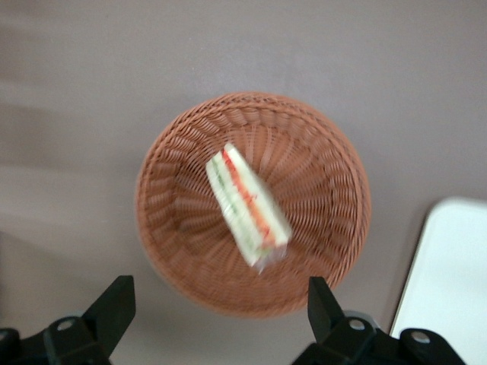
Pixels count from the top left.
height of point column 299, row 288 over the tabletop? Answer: Point column 299, row 288 is 3.9 cm above the tabletop.
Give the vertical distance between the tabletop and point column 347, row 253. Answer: Point column 347, row 253 is 5.6 cm above the tabletop.
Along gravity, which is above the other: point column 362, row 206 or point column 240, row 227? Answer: The one that's higher is point column 240, row 227.
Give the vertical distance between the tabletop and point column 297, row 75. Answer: Point column 297, row 75 is 0.0 cm above the tabletop.
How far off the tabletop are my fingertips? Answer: To bring its tips level with the tabletop, the hand must descend 25.8 cm.
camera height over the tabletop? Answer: The lens's height over the tabletop is 40.7 cm.
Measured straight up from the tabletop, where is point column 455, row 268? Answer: Relative to the tabletop, the height of point column 455, row 268 is 0.0 cm.
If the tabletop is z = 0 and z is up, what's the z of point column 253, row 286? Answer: Measured up from the tabletop, point column 253, row 286 is at 2.1 cm.
